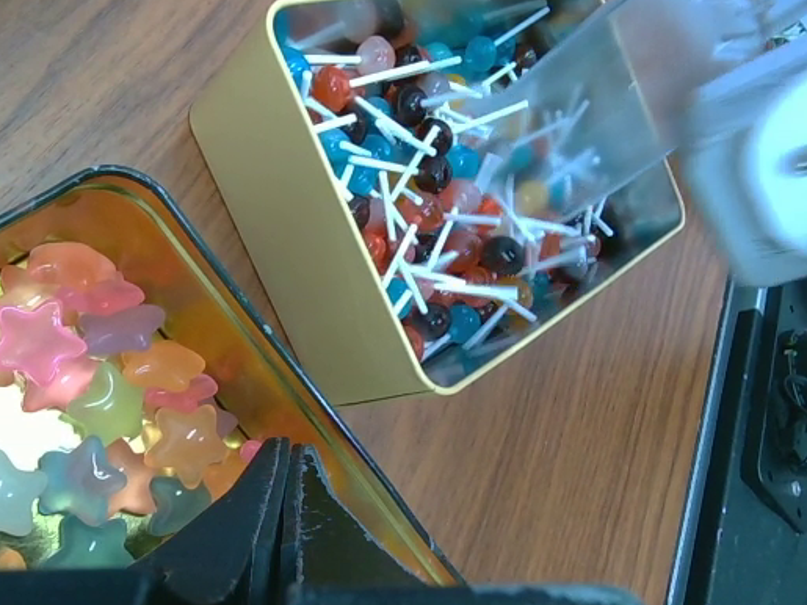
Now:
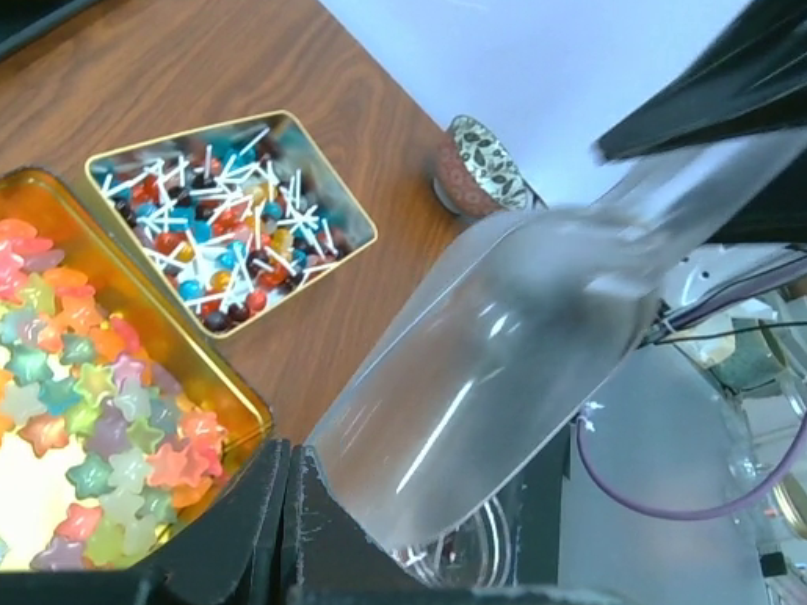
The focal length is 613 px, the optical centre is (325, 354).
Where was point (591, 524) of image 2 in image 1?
out of view
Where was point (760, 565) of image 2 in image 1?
out of view
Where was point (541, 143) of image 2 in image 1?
out of view
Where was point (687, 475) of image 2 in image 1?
out of view
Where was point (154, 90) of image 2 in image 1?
out of view
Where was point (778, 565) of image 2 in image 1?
out of view
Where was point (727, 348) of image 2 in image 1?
out of view
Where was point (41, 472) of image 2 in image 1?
out of view
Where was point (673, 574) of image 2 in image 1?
out of view
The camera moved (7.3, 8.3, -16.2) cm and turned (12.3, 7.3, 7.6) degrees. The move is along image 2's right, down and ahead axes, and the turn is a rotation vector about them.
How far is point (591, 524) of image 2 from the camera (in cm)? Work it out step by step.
Same point in image 1: out of view, so can't triangulate
Estimated depth: about 54.9 cm
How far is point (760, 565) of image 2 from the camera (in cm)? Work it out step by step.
Same point in image 1: out of view, so can't triangulate
Estimated depth: about 76.4 cm
